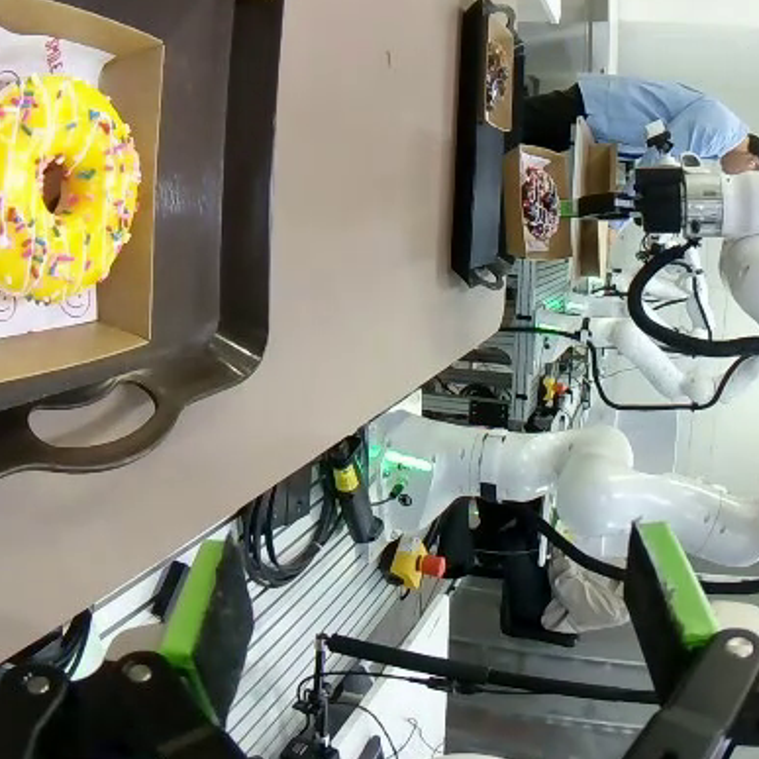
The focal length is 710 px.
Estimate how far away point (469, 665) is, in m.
0.755
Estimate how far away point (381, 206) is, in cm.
68.6
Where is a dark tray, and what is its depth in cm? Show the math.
Position in the image: (477, 252)
Opposite edges: (480, 284), (494, 4)
Size in the image = sqrt((494 - 480)^2 + (284 - 4)^2) = 280 px
Actual size ≈ 39.3 cm
Distance = focal length * actual size / size in the image = 710 * 39.3 / 280 = 99.7 cm
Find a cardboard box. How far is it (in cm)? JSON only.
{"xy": [134, 75], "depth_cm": 29.7}
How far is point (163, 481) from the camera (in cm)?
38.5
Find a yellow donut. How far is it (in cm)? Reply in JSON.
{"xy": [46, 255], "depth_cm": 24.2}
